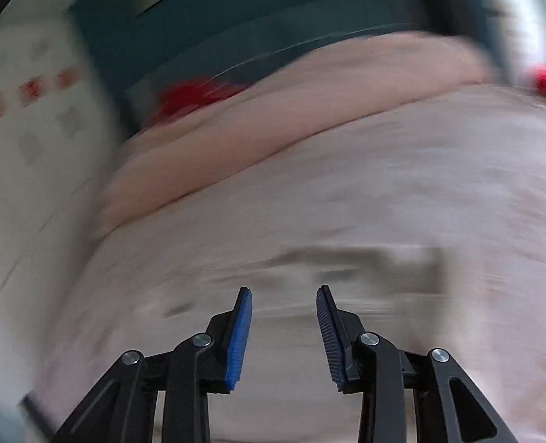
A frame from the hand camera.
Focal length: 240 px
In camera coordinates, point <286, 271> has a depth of 28.6 cm.
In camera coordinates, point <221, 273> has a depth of 33.3 cm.
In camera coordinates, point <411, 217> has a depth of 27.0 cm.
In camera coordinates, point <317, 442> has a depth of 12.3 cm.
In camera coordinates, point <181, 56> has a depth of 119.8 cm.
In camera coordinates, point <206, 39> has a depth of 114.3 cm.
